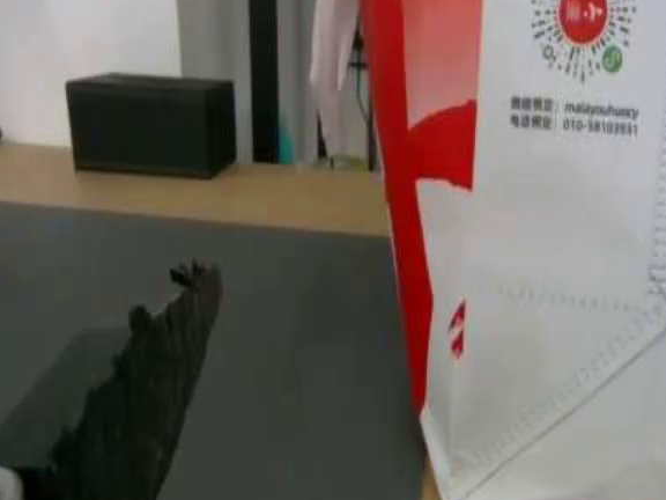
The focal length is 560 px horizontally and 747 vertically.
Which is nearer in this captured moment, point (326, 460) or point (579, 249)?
point (579, 249)

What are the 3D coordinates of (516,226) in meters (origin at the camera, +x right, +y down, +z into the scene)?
(0.086, -0.008, 0.256)

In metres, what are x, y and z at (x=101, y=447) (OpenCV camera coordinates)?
(-0.033, 0.022, 0.085)

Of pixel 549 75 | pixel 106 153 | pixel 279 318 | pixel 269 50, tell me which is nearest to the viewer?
pixel 549 75

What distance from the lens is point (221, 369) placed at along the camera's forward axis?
431 millimetres

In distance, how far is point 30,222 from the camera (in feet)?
2.234

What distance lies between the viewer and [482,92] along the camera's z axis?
25.2 cm

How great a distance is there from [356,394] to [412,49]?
0.627 feet

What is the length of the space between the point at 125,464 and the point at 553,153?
212 mm

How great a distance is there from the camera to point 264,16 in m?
1.004

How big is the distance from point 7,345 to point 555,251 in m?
0.418

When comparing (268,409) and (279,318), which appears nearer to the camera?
(268,409)

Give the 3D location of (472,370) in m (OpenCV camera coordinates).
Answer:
(0.070, 0.046, 0.274)

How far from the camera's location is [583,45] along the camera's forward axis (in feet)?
0.782

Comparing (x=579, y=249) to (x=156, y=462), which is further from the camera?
(x=579, y=249)

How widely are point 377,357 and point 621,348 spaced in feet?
0.691

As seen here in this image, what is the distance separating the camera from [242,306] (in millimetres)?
516

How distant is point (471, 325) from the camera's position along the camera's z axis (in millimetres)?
271

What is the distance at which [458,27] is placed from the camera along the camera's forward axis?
0.846ft

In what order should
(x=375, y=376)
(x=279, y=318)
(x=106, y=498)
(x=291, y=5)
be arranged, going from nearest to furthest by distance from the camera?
1. (x=106, y=498)
2. (x=375, y=376)
3. (x=279, y=318)
4. (x=291, y=5)

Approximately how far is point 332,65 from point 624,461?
0.752 ft

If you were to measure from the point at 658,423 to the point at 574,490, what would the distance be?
0.161 ft

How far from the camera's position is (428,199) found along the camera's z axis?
28.1 centimetres
